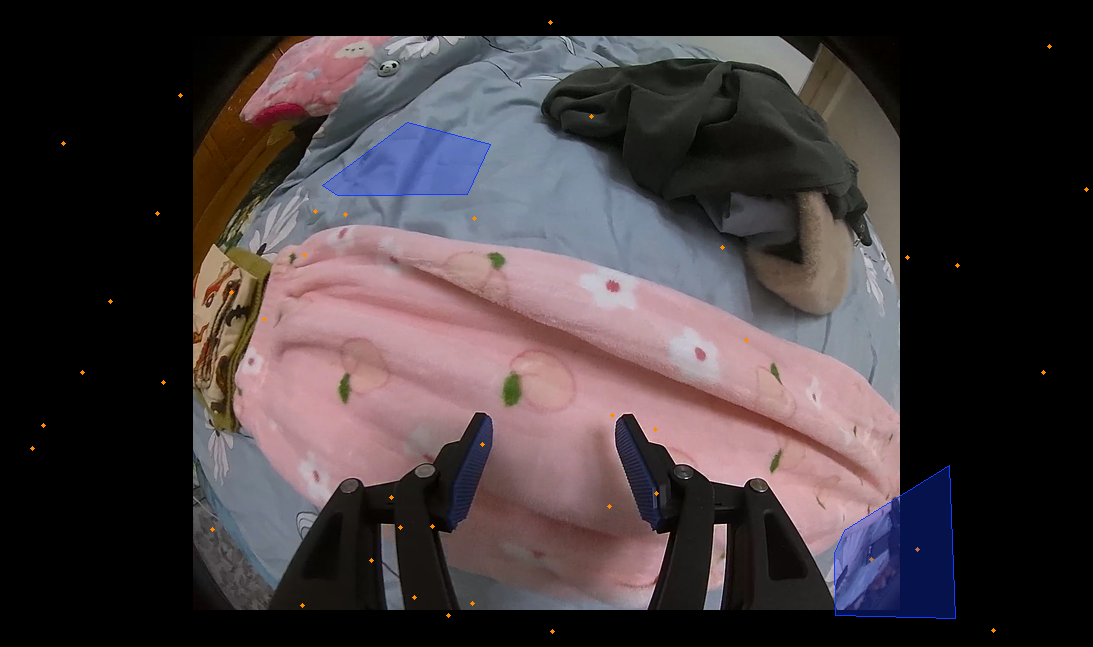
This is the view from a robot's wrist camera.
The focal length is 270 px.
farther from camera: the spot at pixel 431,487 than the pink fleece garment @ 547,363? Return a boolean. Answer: False
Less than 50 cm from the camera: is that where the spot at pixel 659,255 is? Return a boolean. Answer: True
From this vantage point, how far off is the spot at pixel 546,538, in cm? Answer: 11.3 cm
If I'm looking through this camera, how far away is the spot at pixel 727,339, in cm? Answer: 14.7 cm
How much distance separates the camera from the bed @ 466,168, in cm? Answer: 20.9 cm
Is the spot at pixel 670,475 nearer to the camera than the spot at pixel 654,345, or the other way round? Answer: The spot at pixel 670,475
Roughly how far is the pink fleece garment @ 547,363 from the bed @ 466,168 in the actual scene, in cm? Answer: 20.5 cm
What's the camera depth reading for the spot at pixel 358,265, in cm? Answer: 15.1 cm
